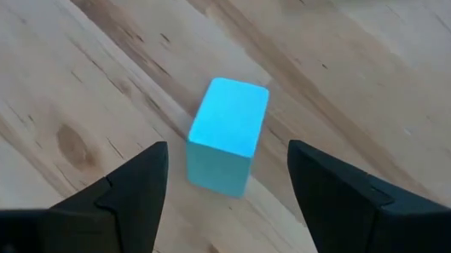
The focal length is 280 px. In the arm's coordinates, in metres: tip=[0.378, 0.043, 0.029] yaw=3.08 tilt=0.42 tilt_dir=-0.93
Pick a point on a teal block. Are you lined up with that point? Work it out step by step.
Teal block: at (227, 133)
Going straight down, the gripper lands at: (236, 146)
Error right in the picture ~ -0.004 m
Error up in the picture ~ 0.005 m
Picture right, in the arm's axes = (cos(yaw), sin(yaw)) = (cos(3.08), sin(3.08)) = (-0.998, 0.062)
Picture up, in the arm's axes = (-sin(yaw), cos(yaw)) = (-0.062, -0.998)
Move = error right * picture right + error up * picture up = -0.004 * (-0.998, 0.062) + 0.005 * (-0.062, -0.998) = (0.004, -0.005) m
Goal = tip + move = (0.378, 0.043) + (0.004, -0.005) = (0.382, 0.038) m
Distance to move = sqrt(0.004**2 + (-0.005)**2) = 0.006 m
Lined up (within 0.02 m)? 0.006 < 0.02, so yes
